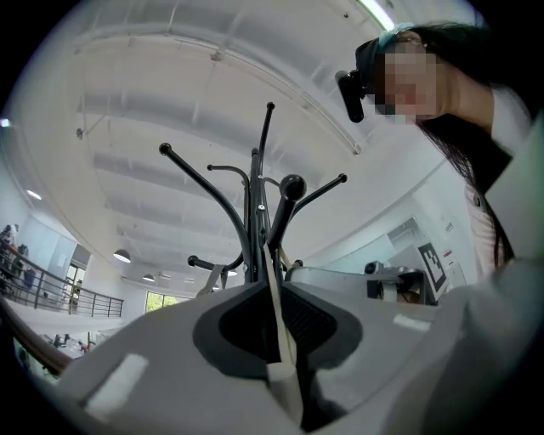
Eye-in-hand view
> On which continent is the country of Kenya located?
Kenya is located on the continent of Africa.
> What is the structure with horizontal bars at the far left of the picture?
A balcony railing
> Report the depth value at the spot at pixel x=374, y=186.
Approximately 187 cm
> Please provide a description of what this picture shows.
The picture is a fisheye view of a bright indoor space with a high white ceiling, showing a dark coat stand with several arms in the center, a person with long dark hair wearing a head-mounted device on the right, and a balcony railing on the left.
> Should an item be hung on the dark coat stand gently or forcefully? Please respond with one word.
Gently
